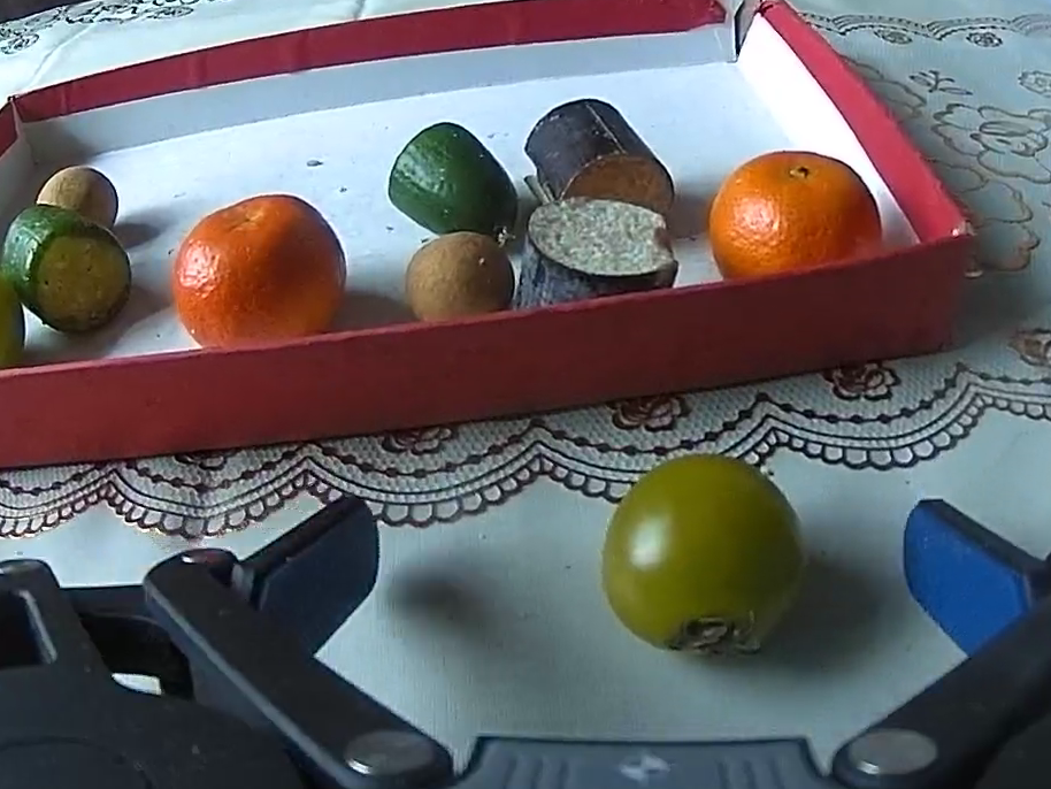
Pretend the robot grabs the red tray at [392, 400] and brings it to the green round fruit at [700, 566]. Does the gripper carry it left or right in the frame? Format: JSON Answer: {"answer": "right"}
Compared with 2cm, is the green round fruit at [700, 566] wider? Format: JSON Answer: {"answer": true}
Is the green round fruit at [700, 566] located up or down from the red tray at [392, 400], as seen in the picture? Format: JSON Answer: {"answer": "down"}
